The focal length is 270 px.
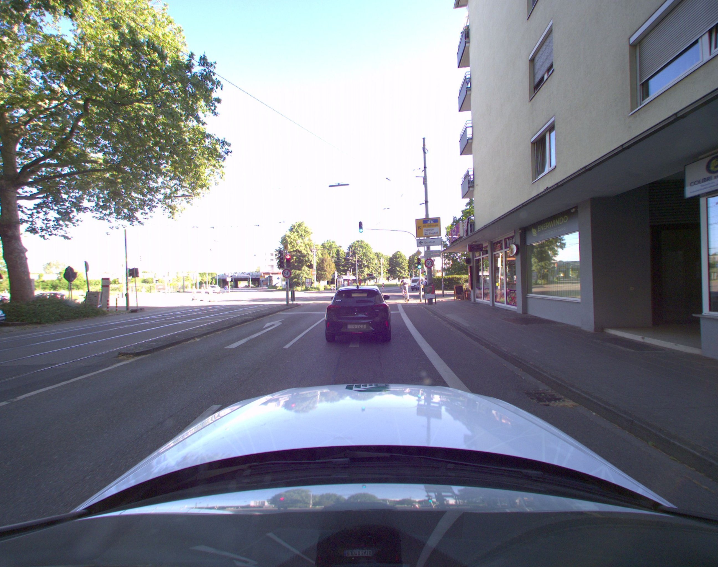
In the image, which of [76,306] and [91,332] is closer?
[91,332]

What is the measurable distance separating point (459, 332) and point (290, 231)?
57.8 metres

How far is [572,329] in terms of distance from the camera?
22.2ft

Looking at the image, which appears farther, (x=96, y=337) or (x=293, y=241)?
(x=293, y=241)

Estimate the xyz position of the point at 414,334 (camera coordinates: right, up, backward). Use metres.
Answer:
(1.43, -1.48, -7.65)

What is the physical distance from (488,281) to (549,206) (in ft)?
22.5

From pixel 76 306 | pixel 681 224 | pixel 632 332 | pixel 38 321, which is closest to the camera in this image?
pixel 632 332

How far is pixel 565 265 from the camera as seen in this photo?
8.50 metres

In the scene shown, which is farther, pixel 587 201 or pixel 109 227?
pixel 109 227

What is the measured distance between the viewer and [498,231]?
34.7 feet

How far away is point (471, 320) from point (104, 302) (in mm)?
22861

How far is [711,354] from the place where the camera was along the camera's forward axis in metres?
4.17

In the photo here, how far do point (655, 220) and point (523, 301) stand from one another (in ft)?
13.9

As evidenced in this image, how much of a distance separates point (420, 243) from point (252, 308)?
11498 millimetres

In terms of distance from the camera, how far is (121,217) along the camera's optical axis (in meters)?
20.6

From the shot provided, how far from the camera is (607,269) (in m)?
6.37

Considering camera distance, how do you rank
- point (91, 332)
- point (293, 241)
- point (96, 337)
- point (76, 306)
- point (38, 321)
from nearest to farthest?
point (96, 337), point (91, 332), point (38, 321), point (76, 306), point (293, 241)

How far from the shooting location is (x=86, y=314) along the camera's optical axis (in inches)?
574

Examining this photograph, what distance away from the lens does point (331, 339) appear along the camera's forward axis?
21.8ft

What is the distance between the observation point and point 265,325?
9883 millimetres

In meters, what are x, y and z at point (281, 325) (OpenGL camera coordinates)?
(-3.02, -1.57, -9.81)

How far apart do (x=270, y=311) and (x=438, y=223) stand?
436 inches

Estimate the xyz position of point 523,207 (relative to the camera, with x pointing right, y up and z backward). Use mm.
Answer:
(4218, 1938, -7092)
